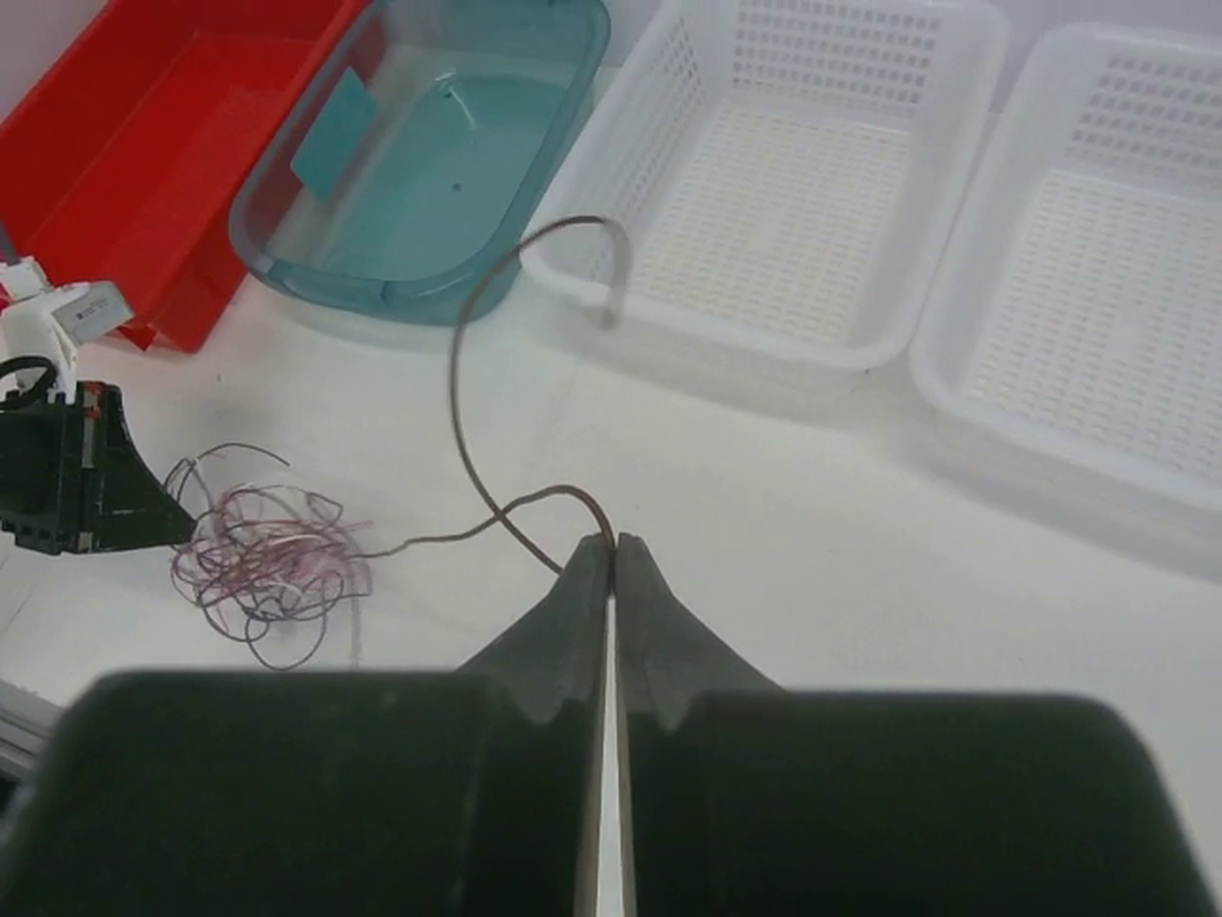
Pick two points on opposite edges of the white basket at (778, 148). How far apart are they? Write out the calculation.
Actual size ≈ 27.0 cm
Opposite edges: (605, 101), (950, 225)
Apparent size = √((950 − 605)² + (225 − 101)²) = 367 px
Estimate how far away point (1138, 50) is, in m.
0.544
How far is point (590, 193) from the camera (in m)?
0.565
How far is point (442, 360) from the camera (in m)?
0.617
